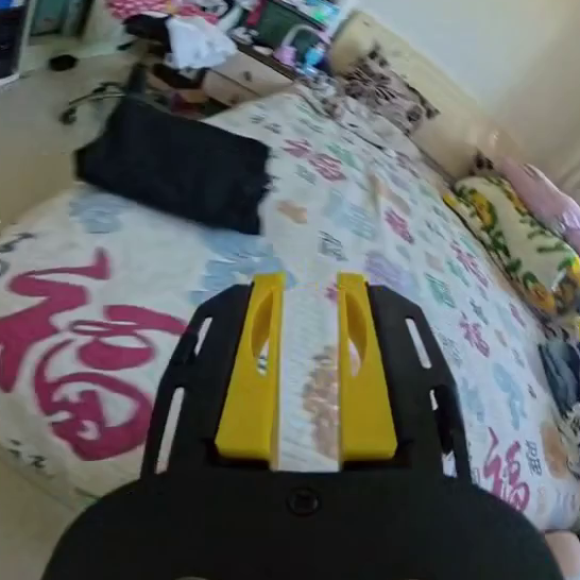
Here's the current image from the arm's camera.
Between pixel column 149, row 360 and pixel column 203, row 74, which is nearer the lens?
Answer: Closer: pixel column 149, row 360
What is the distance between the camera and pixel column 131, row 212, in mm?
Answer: 386 millimetres from the camera.
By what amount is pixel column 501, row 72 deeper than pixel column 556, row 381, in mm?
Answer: Approximately 718 millimetres.
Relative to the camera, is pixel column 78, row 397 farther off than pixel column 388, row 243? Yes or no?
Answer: No
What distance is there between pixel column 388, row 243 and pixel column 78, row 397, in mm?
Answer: Best guess: 706 millimetres.
